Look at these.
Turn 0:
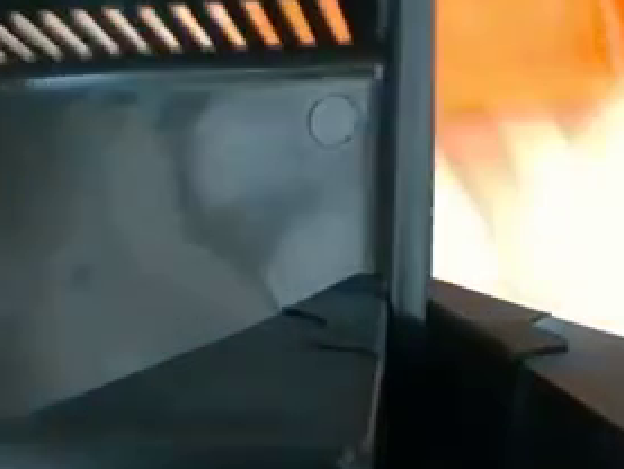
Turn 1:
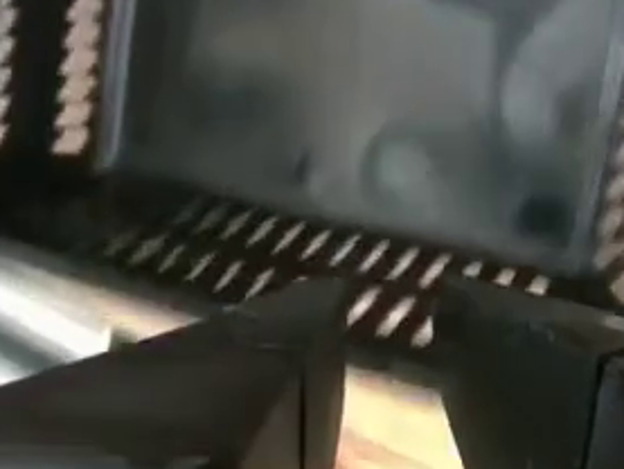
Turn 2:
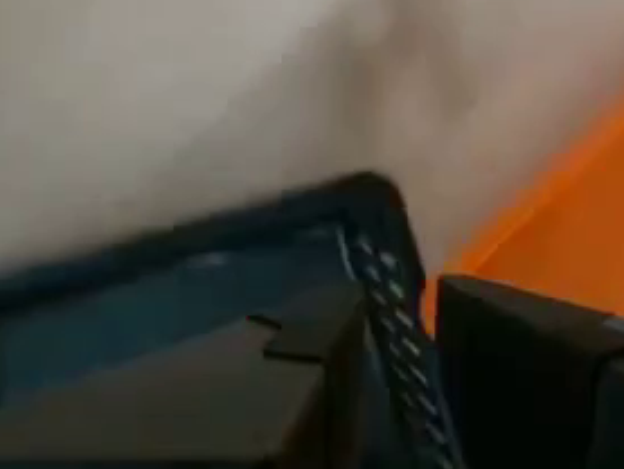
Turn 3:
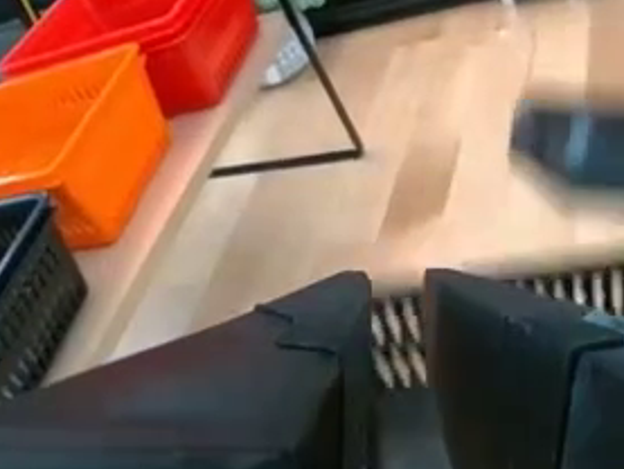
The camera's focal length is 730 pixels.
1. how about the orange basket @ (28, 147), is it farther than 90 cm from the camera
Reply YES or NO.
NO
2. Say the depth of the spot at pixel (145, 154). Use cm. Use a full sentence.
Along the camera's viewing axis, the spot at pixel (145, 154) is 45.8 cm out.
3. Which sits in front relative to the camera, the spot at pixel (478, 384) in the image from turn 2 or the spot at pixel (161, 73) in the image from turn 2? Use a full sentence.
Between the spot at pixel (478, 384) in the image from turn 2 and the spot at pixel (161, 73) in the image from turn 2, the one more in the foreground is the spot at pixel (478, 384) in the image from turn 2.
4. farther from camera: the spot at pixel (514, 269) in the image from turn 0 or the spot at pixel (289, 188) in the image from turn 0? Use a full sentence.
Comparing the spot at pixel (289, 188) in the image from turn 0 and the spot at pixel (514, 269) in the image from turn 0, the more distant object is the spot at pixel (514, 269) in the image from turn 0.
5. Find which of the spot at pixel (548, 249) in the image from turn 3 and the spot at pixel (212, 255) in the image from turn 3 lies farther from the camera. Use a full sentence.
Of the spot at pixel (548, 249) in the image from turn 3 and the spot at pixel (212, 255) in the image from turn 3, the camera is farther from the spot at pixel (212, 255) in the image from turn 3.
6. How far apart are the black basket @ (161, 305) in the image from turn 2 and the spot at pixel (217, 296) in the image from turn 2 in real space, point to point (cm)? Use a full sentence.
The black basket @ (161, 305) in the image from turn 2 and the spot at pixel (217, 296) in the image from turn 2 are 1.5 cm apart.
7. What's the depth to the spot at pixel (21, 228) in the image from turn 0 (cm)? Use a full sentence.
Along the camera's viewing axis, the spot at pixel (21, 228) in the image from turn 0 is 17.8 cm out.
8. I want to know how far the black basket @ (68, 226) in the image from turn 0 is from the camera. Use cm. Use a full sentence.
The estimated depth of the black basket @ (68, 226) in the image from turn 0 from the camera is 17.5 cm.
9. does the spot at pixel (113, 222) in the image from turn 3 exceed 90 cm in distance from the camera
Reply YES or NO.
NO
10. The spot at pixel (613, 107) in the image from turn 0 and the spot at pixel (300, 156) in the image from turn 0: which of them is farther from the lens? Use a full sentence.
As for the spot at pixel (613, 107) in the image from turn 0 and the spot at pixel (300, 156) in the image from turn 0, the farther away is the spot at pixel (613, 107) in the image from turn 0.
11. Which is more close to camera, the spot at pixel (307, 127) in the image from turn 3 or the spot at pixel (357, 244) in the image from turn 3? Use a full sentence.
Of the spot at pixel (307, 127) in the image from turn 3 and the spot at pixel (357, 244) in the image from turn 3, the camera is closer to the spot at pixel (357, 244) in the image from turn 3.
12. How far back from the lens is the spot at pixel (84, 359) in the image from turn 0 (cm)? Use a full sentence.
The spot at pixel (84, 359) in the image from turn 0 appears at a camera distance of 17.1 cm.
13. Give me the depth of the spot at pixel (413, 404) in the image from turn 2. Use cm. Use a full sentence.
The estimated depth of the spot at pixel (413, 404) in the image from turn 2 from the camera is 18.9 cm.
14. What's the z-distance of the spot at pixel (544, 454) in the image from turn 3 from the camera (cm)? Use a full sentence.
The z-distance from the camera to the spot at pixel (544, 454) in the image from turn 3 is 6.9 cm.
